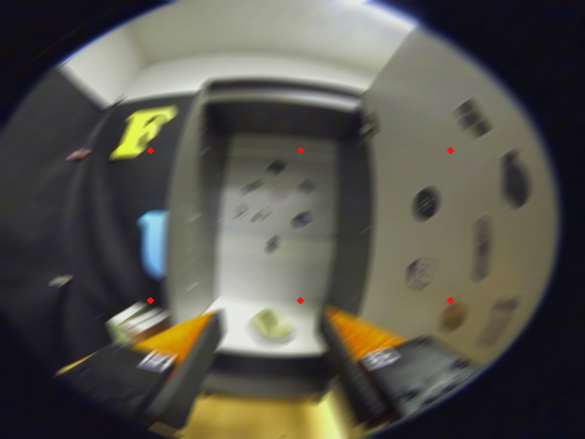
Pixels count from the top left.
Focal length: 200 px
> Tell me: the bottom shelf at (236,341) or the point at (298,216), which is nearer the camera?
The bottom shelf at (236,341), by the look of it.
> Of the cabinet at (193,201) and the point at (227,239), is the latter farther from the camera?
Yes
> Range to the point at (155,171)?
Depth: 58.1 cm.
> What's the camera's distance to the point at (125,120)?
Looks like 53.6 cm.
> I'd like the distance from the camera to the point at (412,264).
The point at (412,264) sits about 22.5 cm away.
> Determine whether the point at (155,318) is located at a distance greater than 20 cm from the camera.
Yes
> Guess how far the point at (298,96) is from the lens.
Maybe 33.2 cm.
